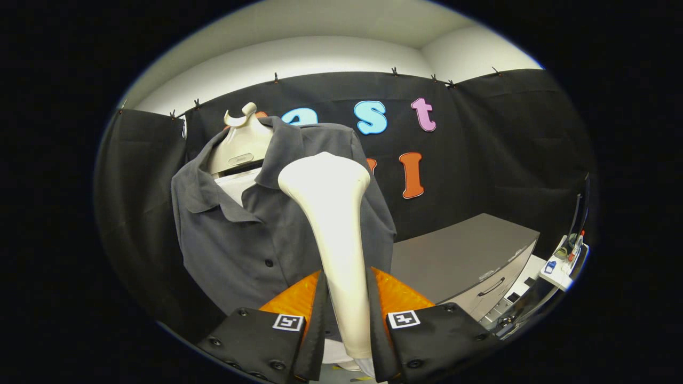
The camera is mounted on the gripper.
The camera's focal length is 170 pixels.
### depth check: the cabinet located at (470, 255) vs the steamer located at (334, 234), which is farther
The cabinet.

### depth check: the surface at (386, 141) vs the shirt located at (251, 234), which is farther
The surface at (386, 141).

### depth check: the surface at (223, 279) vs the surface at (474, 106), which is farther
The surface at (474, 106).

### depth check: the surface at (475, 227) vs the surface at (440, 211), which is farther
The surface at (440, 211).

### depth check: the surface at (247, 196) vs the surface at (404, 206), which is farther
The surface at (404, 206).

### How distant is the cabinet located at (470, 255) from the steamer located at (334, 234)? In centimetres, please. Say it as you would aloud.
Forty-eight centimetres.

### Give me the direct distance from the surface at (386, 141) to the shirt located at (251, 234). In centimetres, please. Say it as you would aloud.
One hundred centimetres.

